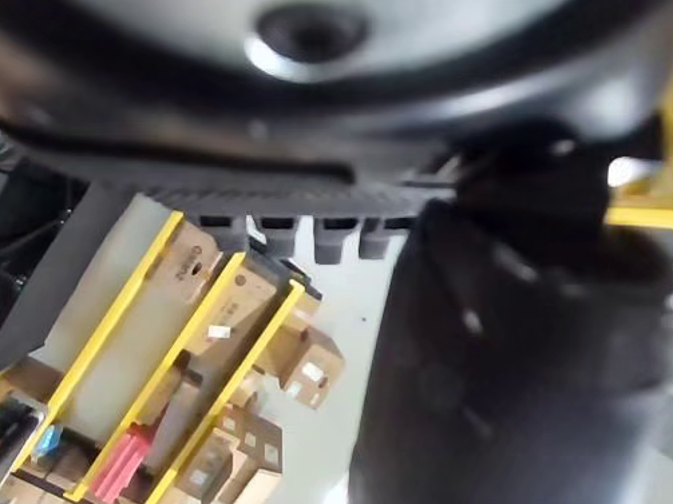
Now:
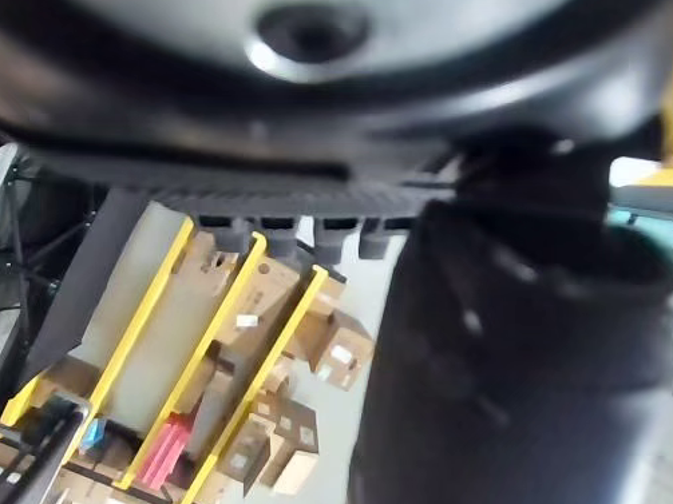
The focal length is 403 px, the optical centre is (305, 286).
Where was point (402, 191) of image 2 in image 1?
on the gripper
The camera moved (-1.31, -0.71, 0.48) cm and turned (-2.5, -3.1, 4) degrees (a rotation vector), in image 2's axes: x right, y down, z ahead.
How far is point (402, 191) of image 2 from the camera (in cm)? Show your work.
In image 1: it moves with the camera, so can't triangulate
Depth ≈ 6.2 cm
